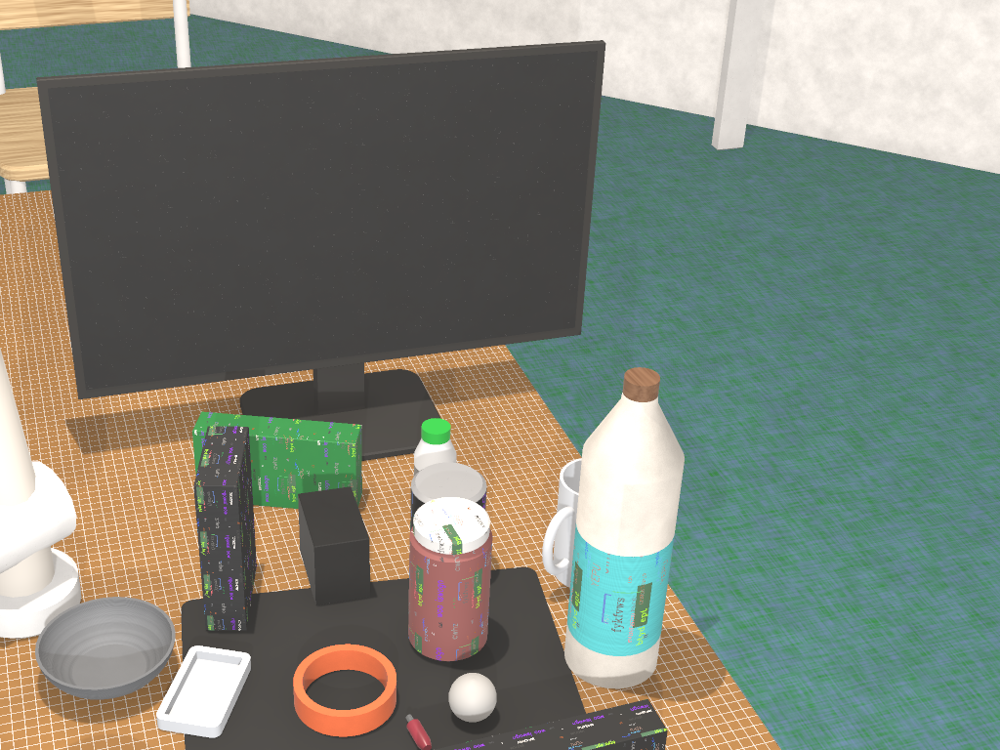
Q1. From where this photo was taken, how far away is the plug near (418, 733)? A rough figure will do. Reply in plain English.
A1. Relative to the camera, the plug near (418, 733) sits at a depth of 1.2 m.

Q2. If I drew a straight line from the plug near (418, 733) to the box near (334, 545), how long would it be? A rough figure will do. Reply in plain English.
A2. The distance separating the plug near (418, 733) and the box near (334, 545) is roughly 0.2 m.

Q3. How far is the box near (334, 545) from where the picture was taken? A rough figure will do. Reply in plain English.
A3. In camera coordinates, the box near (334, 545) has a depth of 1.4 m.

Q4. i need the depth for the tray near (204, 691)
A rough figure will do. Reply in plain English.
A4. The distance between the lens and the tray near (204, 691) is 1.3 m.

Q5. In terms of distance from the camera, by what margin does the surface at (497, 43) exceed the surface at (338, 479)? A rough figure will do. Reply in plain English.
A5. Depth-wise, the surface at (497, 43) exceeds the surface at (338, 479) by 2.9 m.

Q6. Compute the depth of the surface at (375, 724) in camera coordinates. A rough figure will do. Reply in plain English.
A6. The distance between the camera and the surface at (375, 724) comes out to 1.3 m.

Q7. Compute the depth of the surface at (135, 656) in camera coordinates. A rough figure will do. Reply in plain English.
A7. From the viewpoint of this photo, the surface at (135, 656) is 1.3 m away.

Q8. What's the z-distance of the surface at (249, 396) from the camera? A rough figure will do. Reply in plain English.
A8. The estimated depth of the surface at (249, 396) from the camera is 1.7 m.

